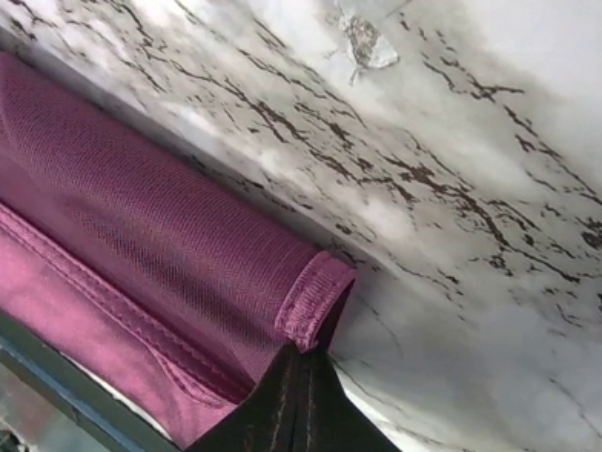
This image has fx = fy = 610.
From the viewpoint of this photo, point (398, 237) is 104 millimetres away.
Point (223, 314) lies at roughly 145 millimetres from the camera.
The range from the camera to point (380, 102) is 88 millimetres.
